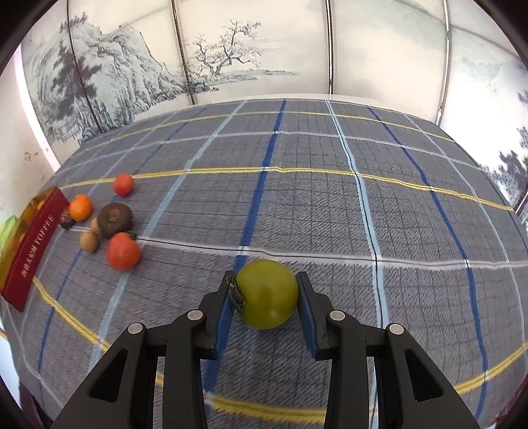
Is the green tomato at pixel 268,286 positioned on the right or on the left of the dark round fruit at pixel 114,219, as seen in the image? right
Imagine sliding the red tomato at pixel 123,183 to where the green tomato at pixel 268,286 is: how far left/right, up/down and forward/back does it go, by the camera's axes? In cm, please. right 18.5, down 8.2 and back 11.9
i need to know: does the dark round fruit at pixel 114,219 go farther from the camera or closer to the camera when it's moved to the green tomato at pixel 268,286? closer
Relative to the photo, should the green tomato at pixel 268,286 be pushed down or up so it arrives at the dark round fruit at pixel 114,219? up
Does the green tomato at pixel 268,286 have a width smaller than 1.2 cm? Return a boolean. False
